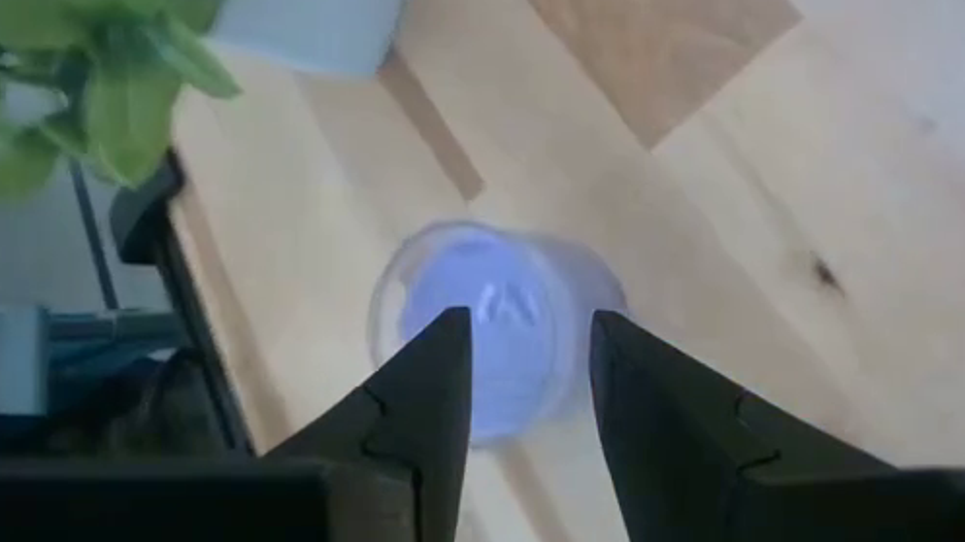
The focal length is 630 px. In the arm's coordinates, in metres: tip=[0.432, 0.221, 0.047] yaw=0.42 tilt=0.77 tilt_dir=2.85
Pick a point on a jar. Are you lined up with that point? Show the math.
Jar: at (492, 311)
Spot straight below the gripper: (658, 324)
Error right in the image ≈ -0.023 m
Error up in the image ≈ 0.003 m
Image right, in the arm's axes = (cos(yaw), sin(yaw)) = (cos(0.42), sin(0.42)) = (0.913, 0.408)
Image up, in the arm's axes = (-sin(yaw), cos(yaw)) = (-0.408, 0.913)
Move = error right × image right + error up × image up = -0.023 × (0.913, 0.408) + 0.003 × (-0.408, 0.913) = (-0.022, -0.007) m
Target = tip + move = (0.432, 0.221) + (-0.022, -0.007) = (0.410, 0.214) m
Length of the move = √((-0.022)² + (-0.007)²) = 0.023 m
Lined up (within 0.02 m)? 0.023 ≥ 0.02, so no
